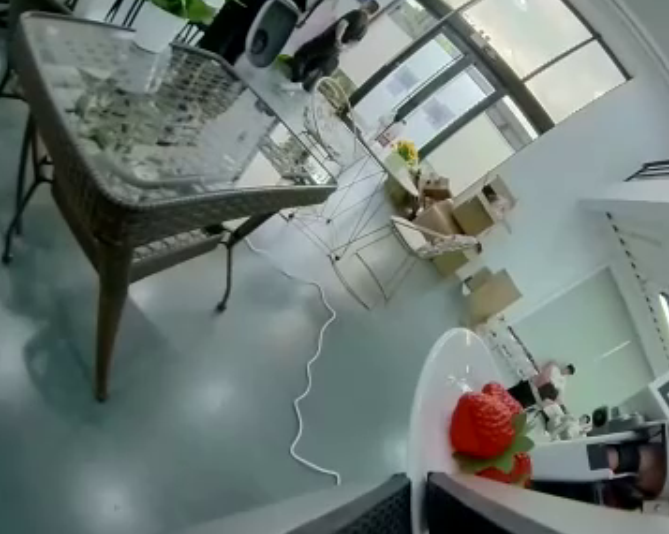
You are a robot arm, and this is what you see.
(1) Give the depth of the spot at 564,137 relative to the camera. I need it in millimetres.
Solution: 3309 mm
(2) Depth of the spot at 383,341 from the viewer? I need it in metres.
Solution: 1.645 m
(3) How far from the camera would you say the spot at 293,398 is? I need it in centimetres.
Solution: 100.8 cm
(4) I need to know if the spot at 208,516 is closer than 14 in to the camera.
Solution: no
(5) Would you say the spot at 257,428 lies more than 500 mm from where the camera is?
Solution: yes
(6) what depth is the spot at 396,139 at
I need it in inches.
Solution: 63.2 in
